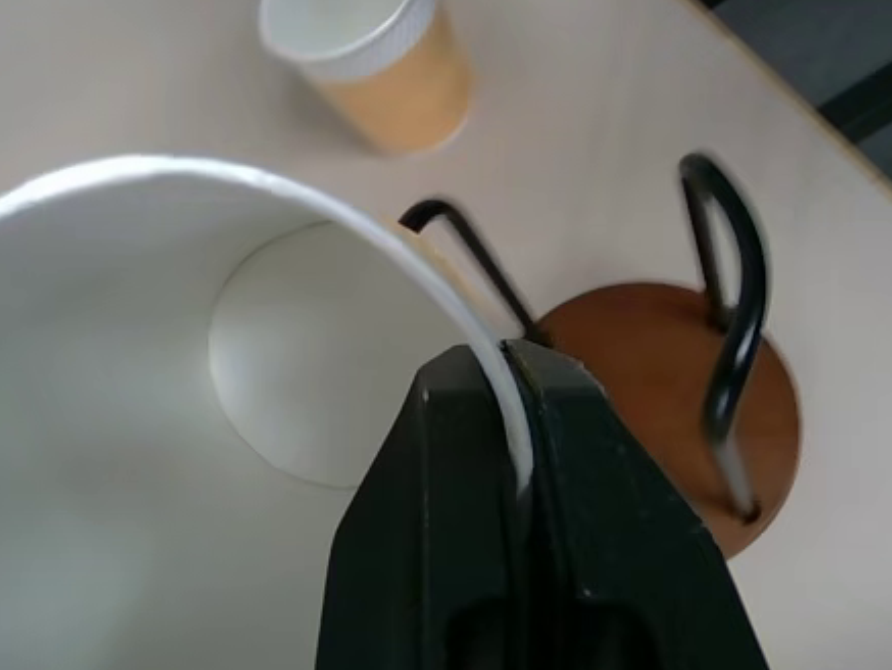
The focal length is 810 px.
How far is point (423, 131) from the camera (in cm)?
36.6
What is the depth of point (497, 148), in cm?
36.2
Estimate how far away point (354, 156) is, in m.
0.39
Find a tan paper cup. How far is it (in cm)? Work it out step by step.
Location: (354, 17)
Edges: (295, 66), (445, 13)
Size in the image = √((445 - 295)² + (66 - 13)²) = 159 px
True size ≈ 6.6 cm
Depth = focal length · true size / size in the image = 810 · 6.6 / 159 = 33.6 cm
